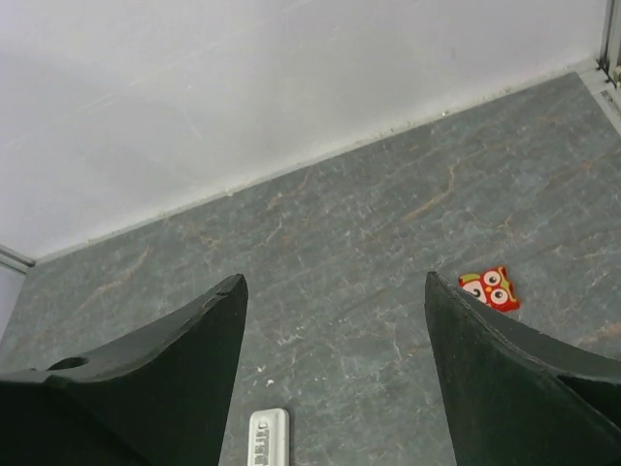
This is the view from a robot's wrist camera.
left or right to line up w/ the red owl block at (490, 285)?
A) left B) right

B)

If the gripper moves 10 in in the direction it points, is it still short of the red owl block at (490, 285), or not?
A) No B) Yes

A)

